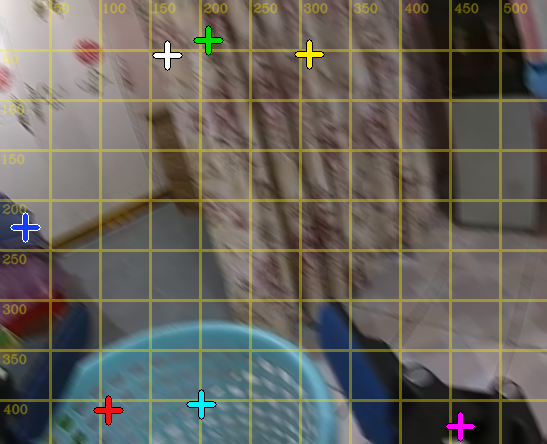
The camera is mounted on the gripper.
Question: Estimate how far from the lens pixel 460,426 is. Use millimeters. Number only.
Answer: 67

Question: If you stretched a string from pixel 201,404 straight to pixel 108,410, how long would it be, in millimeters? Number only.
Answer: 99

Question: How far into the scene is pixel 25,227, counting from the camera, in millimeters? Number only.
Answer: 1077

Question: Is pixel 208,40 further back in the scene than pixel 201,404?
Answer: Yes

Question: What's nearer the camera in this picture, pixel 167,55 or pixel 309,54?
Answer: pixel 167,55

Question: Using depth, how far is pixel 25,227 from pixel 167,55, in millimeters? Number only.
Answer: 909

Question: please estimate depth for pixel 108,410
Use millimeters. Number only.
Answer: 283

